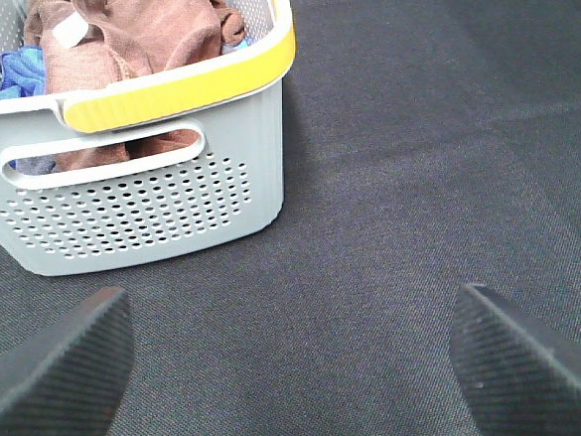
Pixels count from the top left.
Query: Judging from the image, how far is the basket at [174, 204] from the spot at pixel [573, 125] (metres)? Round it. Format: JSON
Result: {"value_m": 0.41}
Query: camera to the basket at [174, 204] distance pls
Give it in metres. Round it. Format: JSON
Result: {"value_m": 0.37}
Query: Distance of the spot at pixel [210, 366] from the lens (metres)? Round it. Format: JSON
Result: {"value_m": 0.37}
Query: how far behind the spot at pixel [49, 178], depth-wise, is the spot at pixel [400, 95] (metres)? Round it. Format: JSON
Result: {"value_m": 0.22}
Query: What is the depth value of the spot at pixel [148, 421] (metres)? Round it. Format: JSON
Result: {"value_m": 0.35}
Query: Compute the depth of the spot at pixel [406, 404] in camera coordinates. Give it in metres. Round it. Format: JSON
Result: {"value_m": 0.35}
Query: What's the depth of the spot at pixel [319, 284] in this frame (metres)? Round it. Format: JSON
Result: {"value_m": 0.41}
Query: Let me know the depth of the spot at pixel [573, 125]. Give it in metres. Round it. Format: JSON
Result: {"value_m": 0.51}
